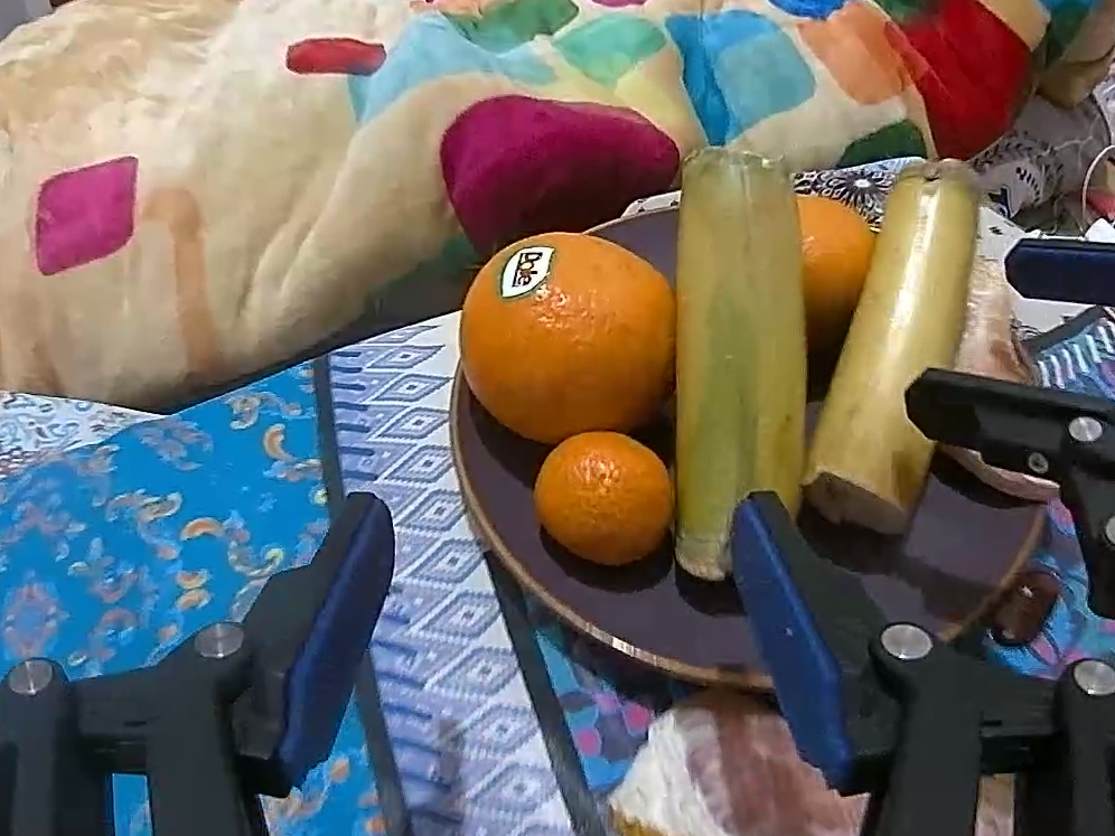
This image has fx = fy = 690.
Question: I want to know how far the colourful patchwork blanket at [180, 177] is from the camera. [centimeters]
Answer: about 40.3 cm

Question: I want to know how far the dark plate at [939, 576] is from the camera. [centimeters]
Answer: about 16.0 cm

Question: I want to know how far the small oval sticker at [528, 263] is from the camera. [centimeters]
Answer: about 18.7 cm

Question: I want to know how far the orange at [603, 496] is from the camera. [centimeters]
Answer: about 16.3 cm

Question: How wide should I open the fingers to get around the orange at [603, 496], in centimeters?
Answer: about 3.5 cm

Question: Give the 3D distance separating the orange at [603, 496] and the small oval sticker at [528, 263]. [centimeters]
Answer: about 6.6 cm

